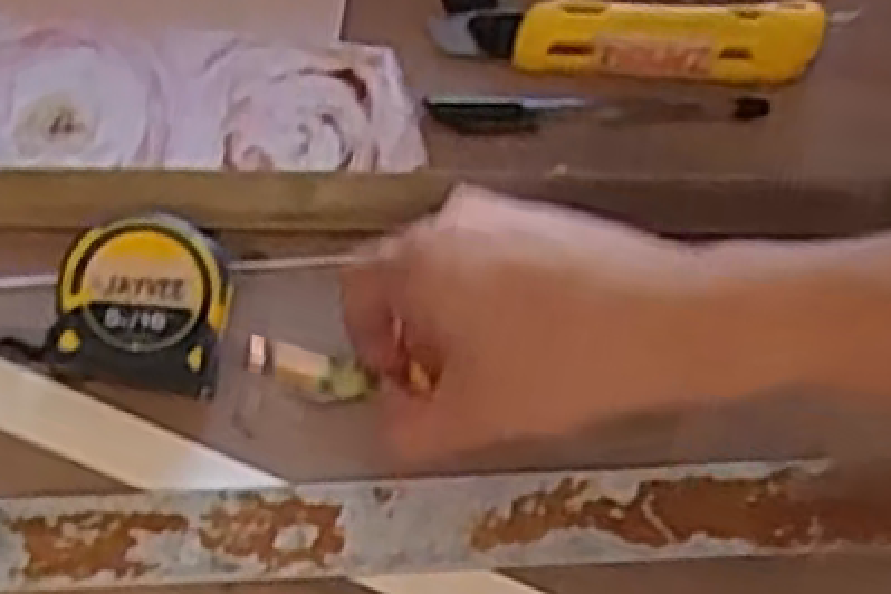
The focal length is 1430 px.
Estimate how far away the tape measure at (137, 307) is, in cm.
56.9
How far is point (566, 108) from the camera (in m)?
0.60
